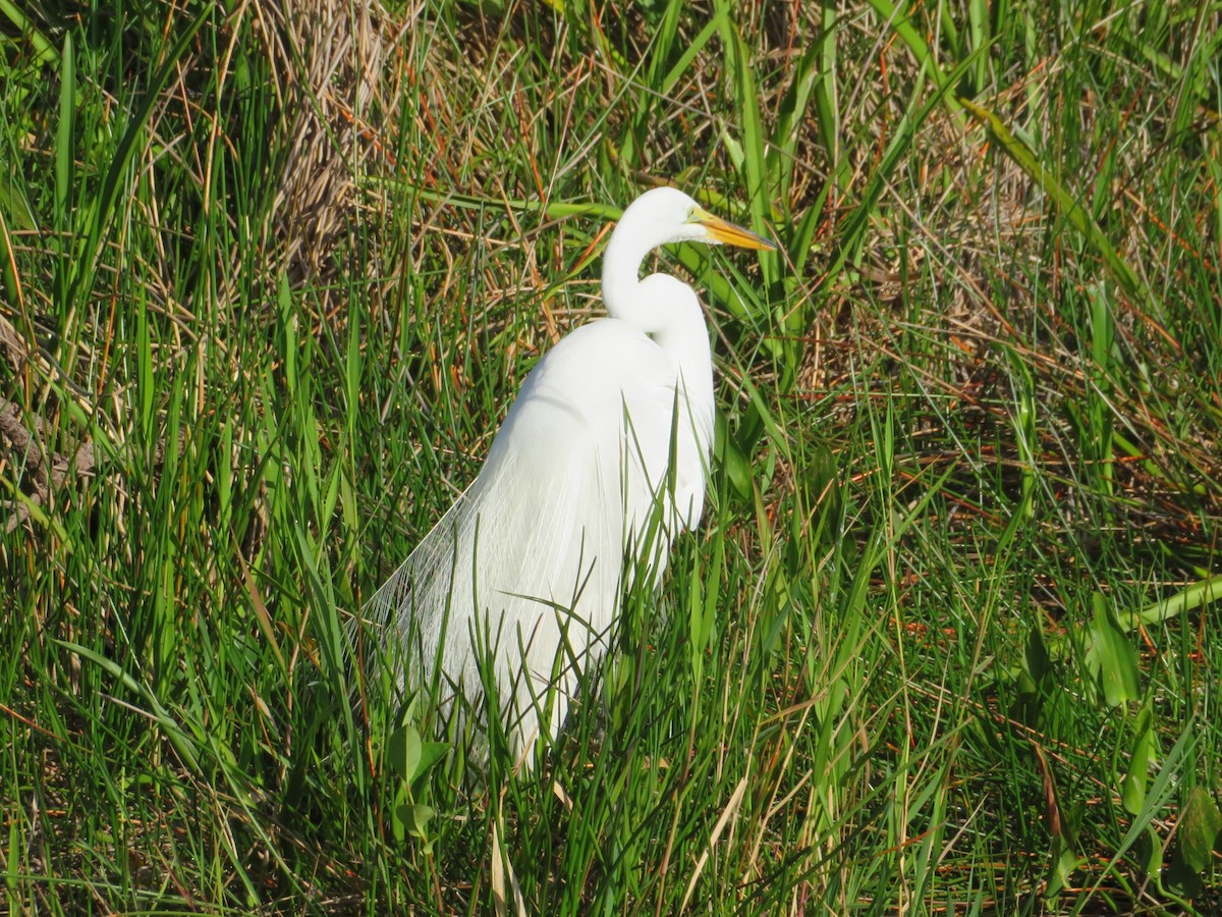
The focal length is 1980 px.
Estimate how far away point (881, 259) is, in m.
3.323
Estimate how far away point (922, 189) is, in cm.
330.6
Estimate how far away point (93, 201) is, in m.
2.594
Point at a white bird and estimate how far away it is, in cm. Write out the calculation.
Position in the image: (569, 491)
Edges: (447, 702), (711, 218)
Apparent span = √((711 − 447)² + (702 − 218)²) = 551 px
True span ≈ 68.7 cm
Depth = focal length × true span ÷ apparent span = 1980 × 68.7 ÷ 551 = 246.9 cm
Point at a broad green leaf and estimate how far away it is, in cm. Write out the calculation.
Position in the image: (1112, 656)
Edges: (1095, 593), (1124, 702)
Apparent span = √((1124 − 1095)² + (702 − 593)²) = 113 px
True span ≈ 12.5 cm
Depth = focal length × true span ÷ apparent span = 1980 × 12.5 ÷ 113 = 219.0 cm
